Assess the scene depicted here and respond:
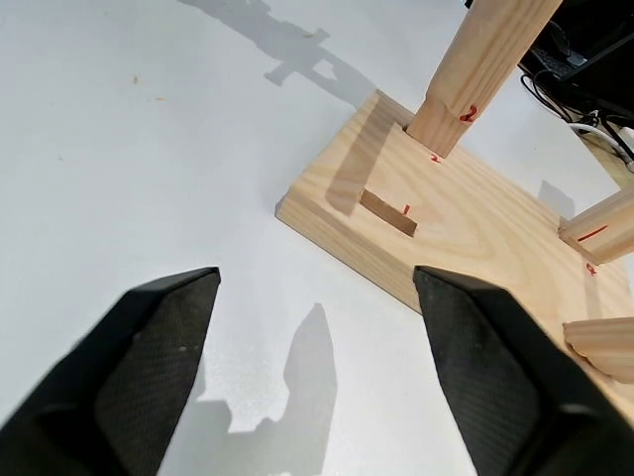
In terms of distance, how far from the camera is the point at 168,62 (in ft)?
0.660

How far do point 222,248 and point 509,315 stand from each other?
0.125 m

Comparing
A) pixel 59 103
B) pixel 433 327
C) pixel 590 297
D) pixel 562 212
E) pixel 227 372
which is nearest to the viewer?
pixel 433 327

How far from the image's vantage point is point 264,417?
0.398 feet

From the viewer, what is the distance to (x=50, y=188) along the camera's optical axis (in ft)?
0.440

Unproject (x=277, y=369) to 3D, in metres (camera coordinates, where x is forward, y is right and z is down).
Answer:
(0.132, -0.017, 0.050)

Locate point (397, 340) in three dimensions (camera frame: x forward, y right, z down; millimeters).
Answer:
(159, 43, 45)

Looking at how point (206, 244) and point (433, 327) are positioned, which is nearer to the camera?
point (433, 327)

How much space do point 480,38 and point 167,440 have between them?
0.223 meters

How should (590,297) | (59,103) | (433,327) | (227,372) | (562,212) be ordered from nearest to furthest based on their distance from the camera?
(433,327)
(227,372)
(59,103)
(590,297)
(562,212)

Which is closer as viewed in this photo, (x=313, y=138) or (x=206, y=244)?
(x=206, y=244)

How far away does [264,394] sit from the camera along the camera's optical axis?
4.94 inches

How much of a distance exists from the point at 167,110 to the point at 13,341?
0.462 ft

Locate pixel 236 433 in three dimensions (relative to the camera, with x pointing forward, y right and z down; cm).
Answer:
(11.5, -3.1, 6.8)

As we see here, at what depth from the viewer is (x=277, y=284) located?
0.151 meters

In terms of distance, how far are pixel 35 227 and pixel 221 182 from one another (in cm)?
8.3

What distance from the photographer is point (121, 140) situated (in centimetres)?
16.0

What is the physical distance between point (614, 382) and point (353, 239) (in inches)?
6.58

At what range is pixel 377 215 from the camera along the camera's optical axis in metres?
0.172

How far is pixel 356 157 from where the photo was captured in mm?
181

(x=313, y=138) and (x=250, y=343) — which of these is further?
(x=313, y=138)

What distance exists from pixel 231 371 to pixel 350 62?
290 mm

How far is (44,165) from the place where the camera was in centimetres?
13.8
